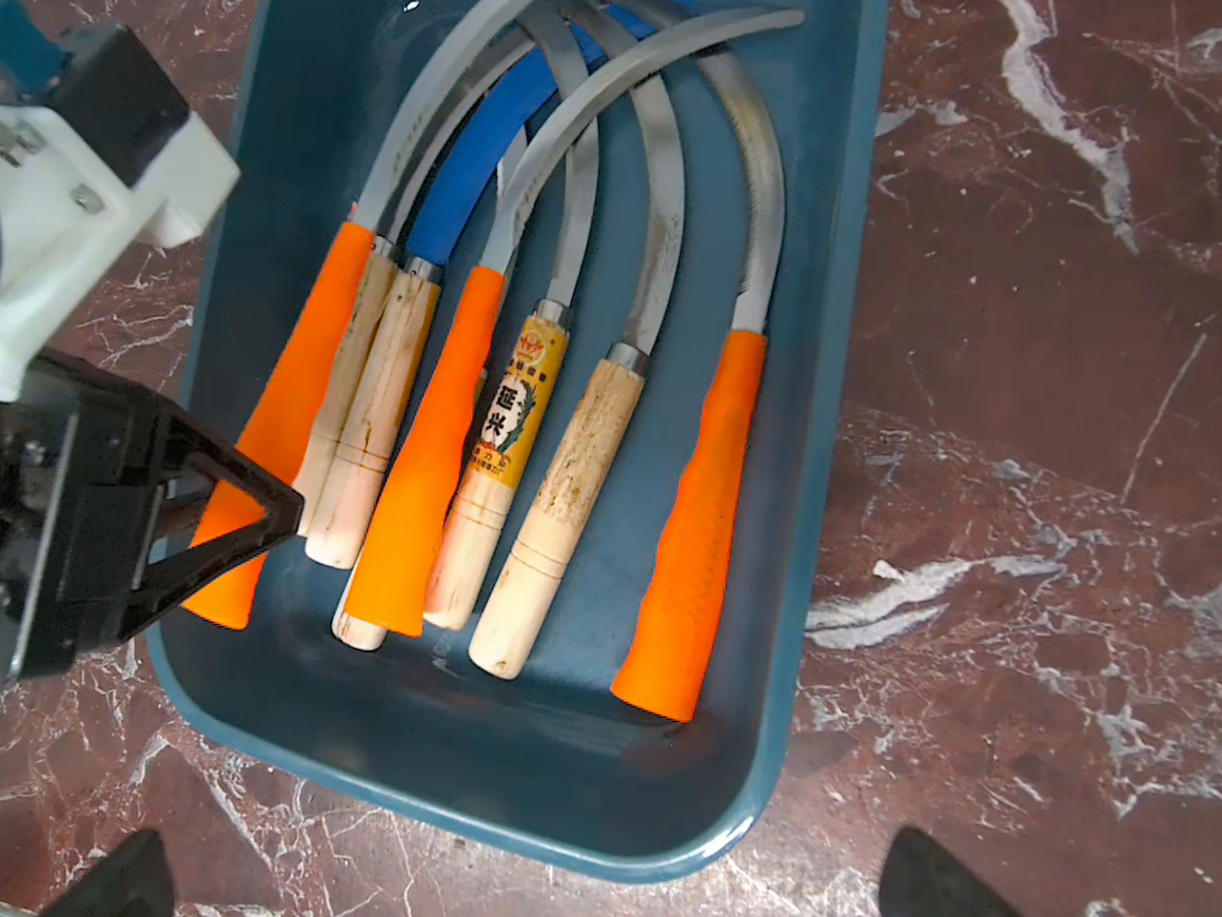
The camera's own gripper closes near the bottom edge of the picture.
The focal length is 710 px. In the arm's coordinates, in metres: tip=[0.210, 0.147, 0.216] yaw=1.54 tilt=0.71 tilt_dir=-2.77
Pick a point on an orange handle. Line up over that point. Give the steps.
Orange handle: pixel (659, 678)
Spot straight below the gripper: (680, 697)
Gap right in the image: about -0.007 m
Gap up in the image: about 0.006 m
Image right, in the arm's axes = (cos(yaw), sin(yaw)) = (cos(1.54), sin(1.54)) = (0.031, 1.000)
Image up, in the arm's axes = (-sin(yaw), cos(yaw)) = (-1.000, 0.031)
Move = gap right * image right + gap up * image up = -0.007 * (0.031, 1.000) + 0.006 * (-1.000, 0.031) = (-0.006, -0.007) m
Goal = tip + move = (0.210, 0.147) + (-0.006, -0.007) = (0.204, 0.140) m
Length of the move = sqrt((-0.006)^2 + (-0.007)^2) = 0.009 m
Already lined up (within 0.02 m)? 0.009 < 0.02, so yes
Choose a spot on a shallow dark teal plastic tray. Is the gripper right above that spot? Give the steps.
Shallow dark teal plastic tray: pixel (527, 762)
Spot straight below the gripper: (680, 697)
Gap right in the image: about -0.060 m
Gap up in the image: about -0.026 m
Image right, in the arm's axes = (cos(yaw), sin(yaw)) = (cos(1.54), sin(1.54)) = (0.031, 1.000)
Image up, in the arm's axes = (-sin(yaw), cos(yaw)) = (-1.000, 0.031)
Move = gap right * image right + gap up * image up = -0.060 * (0.031, 1.000) + (-0.026) * (-1.000, 0.031) = (0.024, -0.061) m
Goal = tip + move = (0.210, 0.147) + (0.024, -0.061) = (0.234, 0.086) m
Length of the move = sqrt(0.024^2 + (-0.061)^2) = 0.066 m
Lined up (within 0.02 m)? 0.066 >= 0.02, so no
